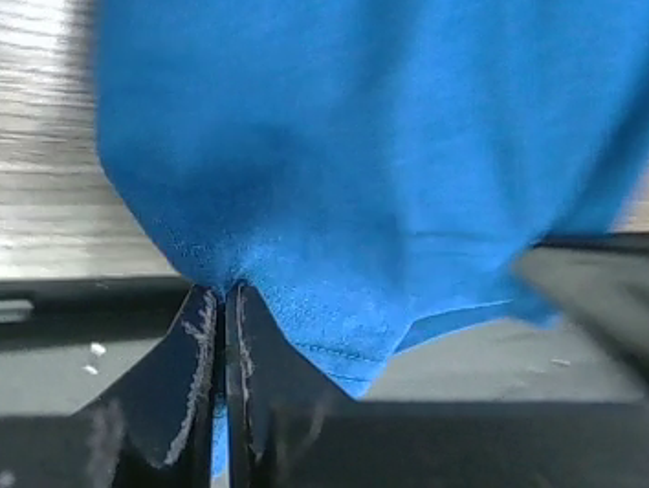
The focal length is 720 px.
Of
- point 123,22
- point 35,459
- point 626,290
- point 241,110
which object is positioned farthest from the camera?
point 626,290

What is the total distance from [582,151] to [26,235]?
0.184 metres

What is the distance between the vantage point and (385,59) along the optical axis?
0.632 feet

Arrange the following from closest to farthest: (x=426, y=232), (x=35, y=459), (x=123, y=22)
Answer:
(x=35, y=459) → (x=123, y=22) → (x=426, y=232)

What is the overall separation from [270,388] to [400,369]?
0.187m

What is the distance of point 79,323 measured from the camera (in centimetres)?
18.1

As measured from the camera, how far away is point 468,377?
30.5cm

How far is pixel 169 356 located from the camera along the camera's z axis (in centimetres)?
10.3

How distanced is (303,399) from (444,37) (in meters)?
0.138

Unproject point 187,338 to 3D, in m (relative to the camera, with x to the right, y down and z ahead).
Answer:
(-0.021, 0.015, 0.111)

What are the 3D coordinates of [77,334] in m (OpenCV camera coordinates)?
(-0.064, 0.024, 0.182)

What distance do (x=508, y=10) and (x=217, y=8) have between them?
0.306 feet

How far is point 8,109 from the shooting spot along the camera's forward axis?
0.466ft

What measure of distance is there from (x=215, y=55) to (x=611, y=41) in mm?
138

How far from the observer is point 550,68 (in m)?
0.230

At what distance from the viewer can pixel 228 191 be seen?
0.187m

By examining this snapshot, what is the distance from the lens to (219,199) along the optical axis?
186mm

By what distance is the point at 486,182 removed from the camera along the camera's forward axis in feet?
0.773

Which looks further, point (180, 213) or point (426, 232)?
point (426, 232)

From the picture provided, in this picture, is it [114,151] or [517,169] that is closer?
[114,151]

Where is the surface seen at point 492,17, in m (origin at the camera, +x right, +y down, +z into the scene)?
(0.047, -0.064, 0.208)

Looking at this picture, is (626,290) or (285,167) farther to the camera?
(626,290)
